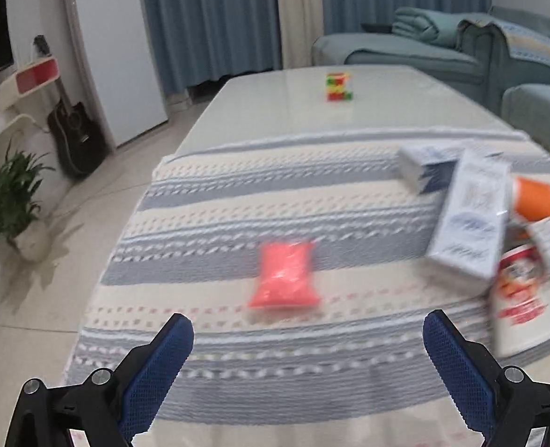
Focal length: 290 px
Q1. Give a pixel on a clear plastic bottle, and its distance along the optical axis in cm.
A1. no clear plastic bottle in this image

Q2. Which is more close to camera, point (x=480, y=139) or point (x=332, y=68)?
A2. point (x=480, y=139)

